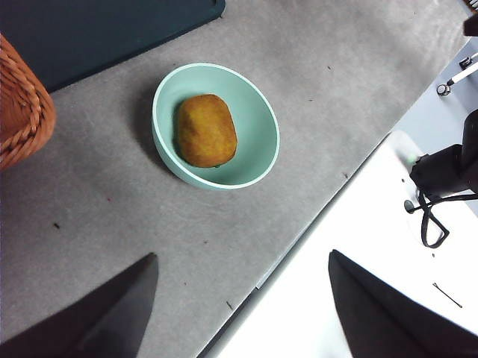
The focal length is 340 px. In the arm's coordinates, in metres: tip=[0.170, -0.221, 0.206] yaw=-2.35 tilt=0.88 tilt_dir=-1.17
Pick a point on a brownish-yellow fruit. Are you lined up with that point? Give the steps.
Brownish-yellow fruit: at (206, 137)
Spot straight below the gripper: (151, 304)
Gap right in the image ~ 0.023 m
Gap up in the image ~ 0.134 m
Image right, in the arm's axes = (cos(yaw), sin(yaw)) = (cos(-2.35), sin(-2.35)) = (-0.703, -0.711)
Image up, in the arm's axes = (-sin(yaw), cos(yaw)) = (0.711, -0.703)
Move = gap right * image right + gap up * image up = 0.023 * (-0.703, -0.711) + 0.134 * (0.711, -0.703) = (0.079, -0.111) m
New position = tip + move = (0.170, -0.221) + (0.079, -0.111) = (0.249, -0.332) m
Length of the move = sqrt(0.079**2 + (-0.111)**2) = 0.136 m
Lined up (within 0.02 m)? 0.136 >= 0.02, so no
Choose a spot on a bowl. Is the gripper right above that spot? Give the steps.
Bowl: at (191, 80)
Spot straight below the gripper: (151, 304)
Gap right in the image ~ 0.006 m
Gap up in the image ~ 0.194 m
Image right, in the arm's axes = (cos(yaw), sin(yaw)) = (cos(-2.35), sin(-2.35)) = (-0.703, -0.711)
Image up, in the arm's axes = (-sin(yaw), cos(yaw)) = (0.711, -0.703)
Move = gap right * image right + gap up * image up = 0.006 * (-0.703, -0.711) + 0.194 * (0.711, -0.703) = (0.134, -0.141) m
New position = tip + move = (0.170, -0.221) + (0.134, -0.141) = (0.304, -0.362) m
Length of the move = sqrt(0.134**2 + (-0.141)**2) = 0.195 m
Lined up (within 0.02 m)? 0.195 >= 0.02, so no
